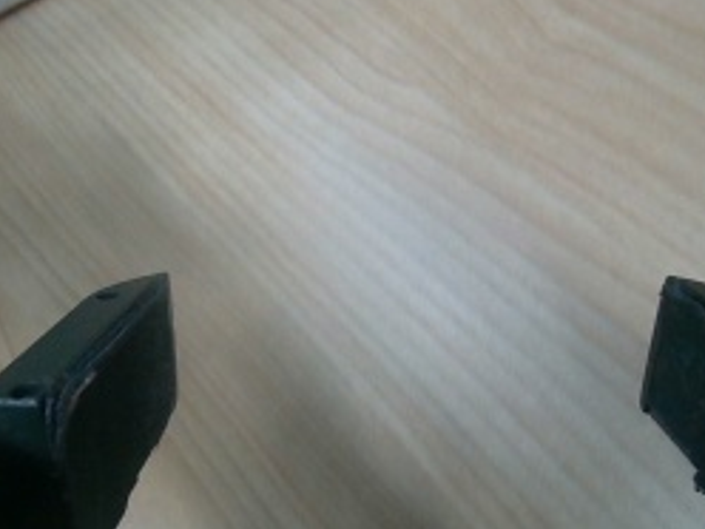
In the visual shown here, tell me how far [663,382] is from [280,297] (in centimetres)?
9.7

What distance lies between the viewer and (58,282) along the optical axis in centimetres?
17.0

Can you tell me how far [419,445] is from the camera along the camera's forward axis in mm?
142

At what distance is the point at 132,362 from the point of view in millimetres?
80

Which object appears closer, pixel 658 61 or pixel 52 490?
pixel 52 490

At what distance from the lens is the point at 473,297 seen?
0.160m

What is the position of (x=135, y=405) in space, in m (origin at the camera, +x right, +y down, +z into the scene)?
(-0.029, 0.019, 0.081)

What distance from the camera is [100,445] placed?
0.072m

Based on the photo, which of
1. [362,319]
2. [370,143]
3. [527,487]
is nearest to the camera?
[527,487]

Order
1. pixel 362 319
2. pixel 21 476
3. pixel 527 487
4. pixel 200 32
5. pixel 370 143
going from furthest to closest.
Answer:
pixel 200 32
pixel 370 143
pixel 362 319
pixel 527 487
pixel 21 476

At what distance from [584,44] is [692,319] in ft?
0.481

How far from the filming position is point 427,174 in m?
0.181

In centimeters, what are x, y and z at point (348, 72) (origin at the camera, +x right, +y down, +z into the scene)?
(-0.1, -6.3, 20.4)

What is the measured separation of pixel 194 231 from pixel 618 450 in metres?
0.122

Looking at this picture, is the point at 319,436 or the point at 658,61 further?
the point at 658,61

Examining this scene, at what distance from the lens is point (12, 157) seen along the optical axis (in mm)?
194

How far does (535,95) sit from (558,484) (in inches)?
4.65

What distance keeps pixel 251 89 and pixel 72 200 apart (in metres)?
0.066

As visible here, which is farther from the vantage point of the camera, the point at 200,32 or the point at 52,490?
the point at 200,32

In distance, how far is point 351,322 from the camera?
158 millimetres

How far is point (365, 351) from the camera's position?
154 millimetres

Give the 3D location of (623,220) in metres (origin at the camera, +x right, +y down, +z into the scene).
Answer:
(0.074, -0.012, 0.169)

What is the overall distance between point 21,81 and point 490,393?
0.185 m
